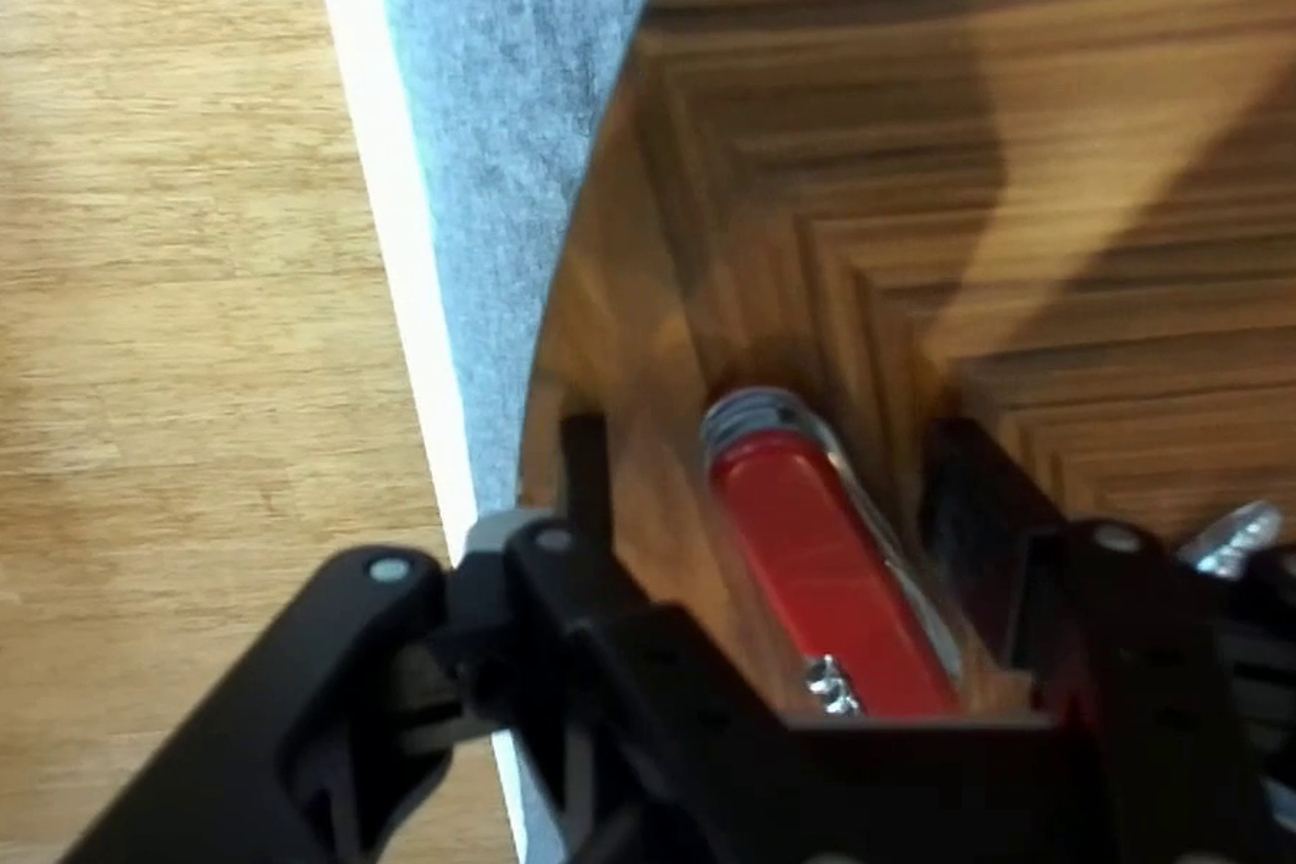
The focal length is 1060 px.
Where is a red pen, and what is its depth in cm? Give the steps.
Position in the image: (824, 556)
Opposite edges: (764, 596), (886, 530)
Apparent size = √((886 - 764)² + (596 - 530)²) = 139 px
Real size ≈ 2.2 cm
Depth = focal length × real size / apparent size = 1060 × 2.2 / 139 = 16.8 cm
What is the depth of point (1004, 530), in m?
0.14
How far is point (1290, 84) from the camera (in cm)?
13.5
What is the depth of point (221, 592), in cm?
153.2
